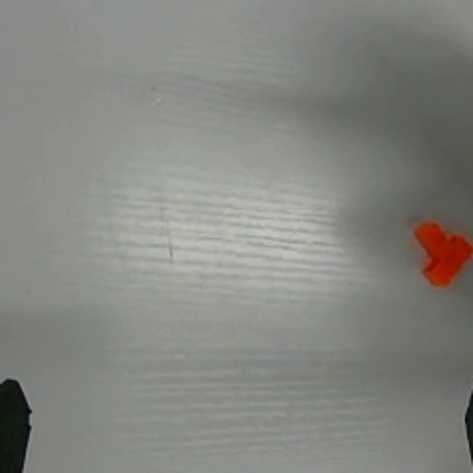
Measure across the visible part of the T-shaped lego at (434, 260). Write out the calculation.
True span ~ 2.3 cm
Edges: (426, 277), (448, 233)
Apparent span = sqrt((448 - 426)**2 + (277 - 233)**2) = 49 px
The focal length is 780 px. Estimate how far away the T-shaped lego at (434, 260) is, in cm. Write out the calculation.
Depth = focal length * true span / apparent span = 780 * 2.3 / 49 = 36.6 cm
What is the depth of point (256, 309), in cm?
32.9
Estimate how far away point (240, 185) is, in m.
0.321
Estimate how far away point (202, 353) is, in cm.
32.2
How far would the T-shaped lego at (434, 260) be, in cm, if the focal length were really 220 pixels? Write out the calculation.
Depth = focal length * true span / apparent span = 220 * 2.3 / 49 = 10.3 cm
